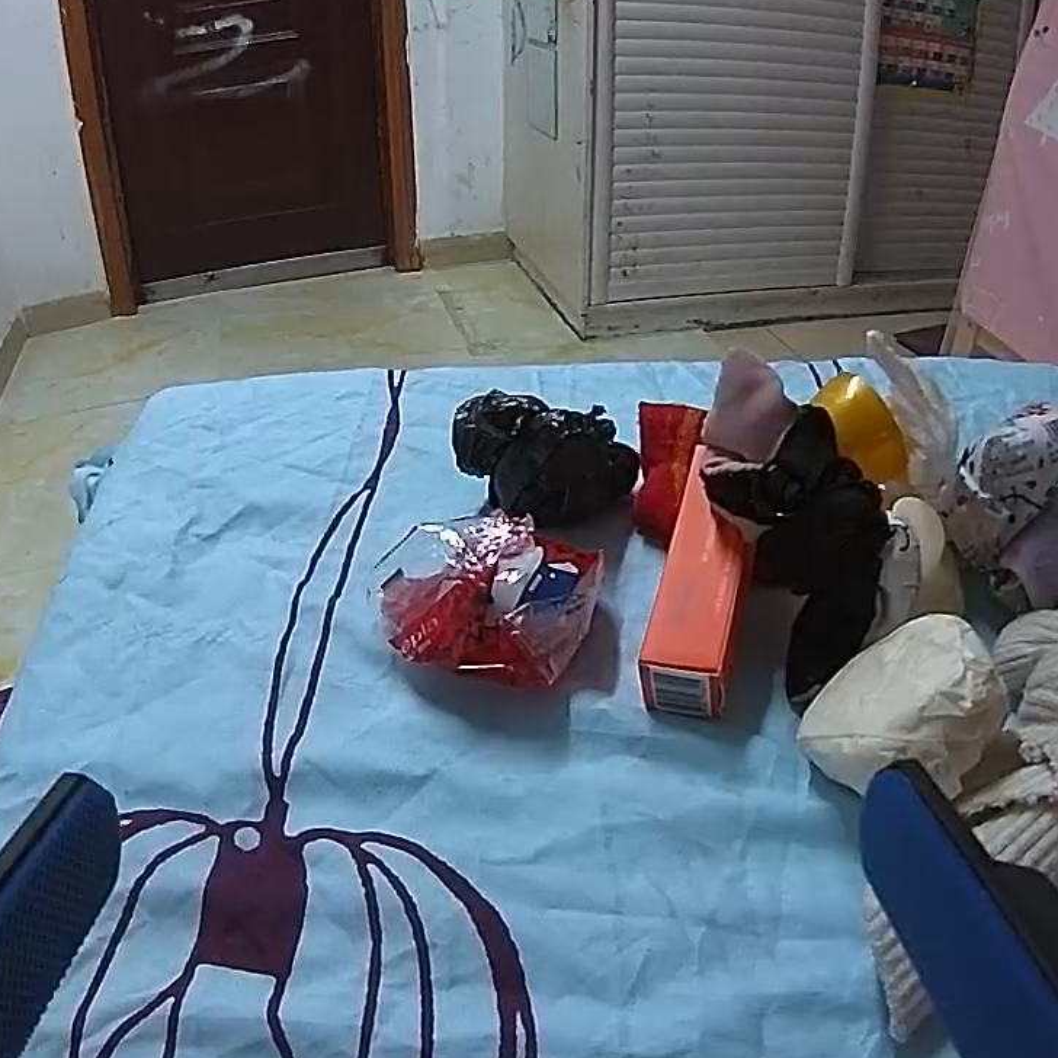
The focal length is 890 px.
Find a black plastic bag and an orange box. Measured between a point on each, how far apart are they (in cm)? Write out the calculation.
Black plastic bag: at (536, 446), depth ≈ 30.2 cm
Orange box: at (698, 608), depth ≈ 25.1 cm
Difference across the image ≈ 6.7 cm
Depth difference = 30.2 - 25.1 = 5.1 cm
Straight-line distance = sqrt(difference across the image^2 + depth difference^2) = sqrt(6.7^2 + 5.1^2) = 8.4 cm
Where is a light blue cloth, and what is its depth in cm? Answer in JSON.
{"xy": [624, 993], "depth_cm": 18.4}
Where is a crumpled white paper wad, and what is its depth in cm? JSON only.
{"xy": [907, 718], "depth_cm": 19.6}
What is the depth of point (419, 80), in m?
2.225
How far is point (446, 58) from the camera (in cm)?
220.2
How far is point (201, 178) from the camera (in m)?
2.252
